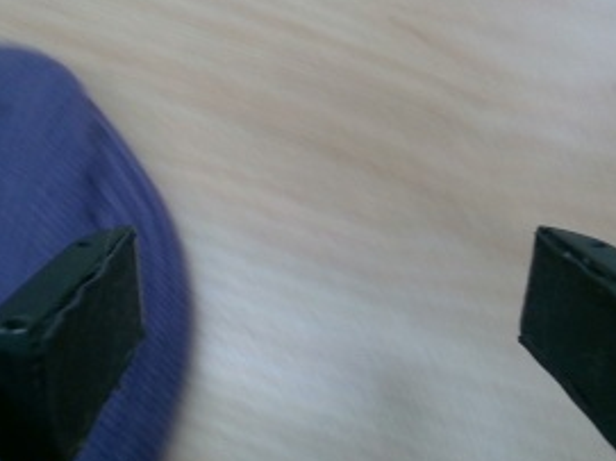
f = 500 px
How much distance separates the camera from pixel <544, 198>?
roughly 178mm
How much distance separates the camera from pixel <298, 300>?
roughly 155mm
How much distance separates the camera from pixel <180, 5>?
roughly 206mm
